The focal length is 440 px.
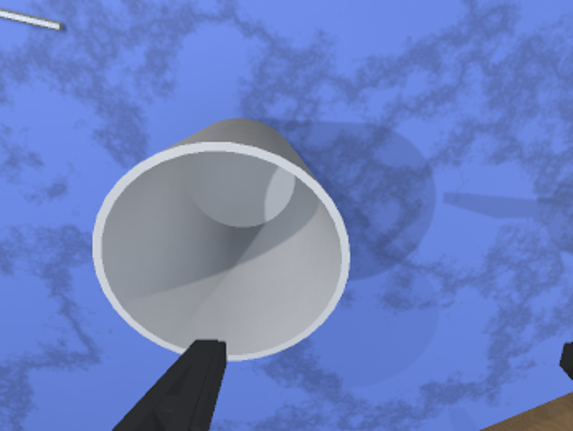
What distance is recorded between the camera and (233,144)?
0.140 m

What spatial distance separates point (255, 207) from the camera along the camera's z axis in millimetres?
246

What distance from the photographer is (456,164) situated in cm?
24.1

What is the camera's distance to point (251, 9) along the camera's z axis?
8.15 inches

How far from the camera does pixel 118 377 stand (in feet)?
0.992

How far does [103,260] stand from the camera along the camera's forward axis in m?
0.158

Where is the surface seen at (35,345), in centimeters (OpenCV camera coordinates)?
(-16.2, 8.5, 28.9)

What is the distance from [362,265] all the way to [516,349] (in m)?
0.135

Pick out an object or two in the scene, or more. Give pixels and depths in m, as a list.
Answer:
- cup (222, 243): 0.235 m

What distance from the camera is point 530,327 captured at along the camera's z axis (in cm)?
29.3

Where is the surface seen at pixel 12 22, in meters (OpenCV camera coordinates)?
(-0.125, -0.088, 0.208)

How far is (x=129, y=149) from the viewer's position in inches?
9.23
